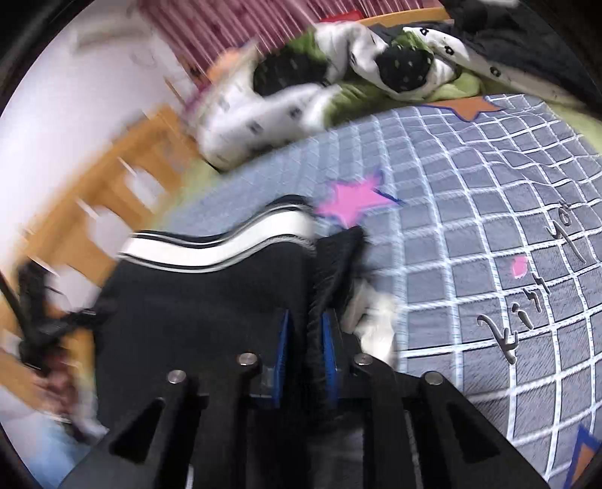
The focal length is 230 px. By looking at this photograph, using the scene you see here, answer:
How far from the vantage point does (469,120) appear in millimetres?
263

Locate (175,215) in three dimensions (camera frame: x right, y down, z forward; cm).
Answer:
(-38.9, -12.0, 60.9)

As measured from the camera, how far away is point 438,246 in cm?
17.9

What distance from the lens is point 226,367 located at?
7.1 cm

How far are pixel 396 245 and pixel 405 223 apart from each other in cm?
2.7

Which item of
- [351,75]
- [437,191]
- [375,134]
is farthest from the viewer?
[351,75]

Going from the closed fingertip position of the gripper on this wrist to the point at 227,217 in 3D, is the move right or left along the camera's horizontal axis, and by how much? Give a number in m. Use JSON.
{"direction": "left", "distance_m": 0.150}

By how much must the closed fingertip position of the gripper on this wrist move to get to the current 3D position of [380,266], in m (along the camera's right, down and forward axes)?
(0.065, -0.027, 0.068)

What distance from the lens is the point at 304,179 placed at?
363 millimetres

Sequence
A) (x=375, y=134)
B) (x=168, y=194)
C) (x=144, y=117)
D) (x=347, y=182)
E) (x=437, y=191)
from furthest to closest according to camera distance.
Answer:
(x=144, y=117), (x=168, y=194), (x=375, y=134), (x=347, y=182), (x=437, y=191)

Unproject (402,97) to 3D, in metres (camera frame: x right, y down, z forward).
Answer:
(0.205, -0.337, 0.379)

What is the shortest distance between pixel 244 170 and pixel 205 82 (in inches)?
12.54

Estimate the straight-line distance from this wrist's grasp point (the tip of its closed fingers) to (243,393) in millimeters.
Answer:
70

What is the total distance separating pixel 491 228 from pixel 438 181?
88mm

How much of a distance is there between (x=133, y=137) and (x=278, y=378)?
41.57 inches

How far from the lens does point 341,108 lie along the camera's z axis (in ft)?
1.307

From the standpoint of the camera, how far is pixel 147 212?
2.400 feet

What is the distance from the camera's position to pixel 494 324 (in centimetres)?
11.7

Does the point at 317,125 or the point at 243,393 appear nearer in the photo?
the point at 243,393

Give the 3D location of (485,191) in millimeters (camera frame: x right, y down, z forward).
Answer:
(185, -67, 180)

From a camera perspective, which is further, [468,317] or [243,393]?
[468,317]

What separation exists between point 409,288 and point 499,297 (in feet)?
0.249

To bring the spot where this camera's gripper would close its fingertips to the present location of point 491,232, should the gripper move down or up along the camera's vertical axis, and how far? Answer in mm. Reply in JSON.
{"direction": "up", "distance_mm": 57}

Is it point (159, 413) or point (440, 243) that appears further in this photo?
point (440, 243)

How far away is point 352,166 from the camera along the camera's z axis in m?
0.321

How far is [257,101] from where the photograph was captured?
0.412 m

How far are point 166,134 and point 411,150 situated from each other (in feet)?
3.510
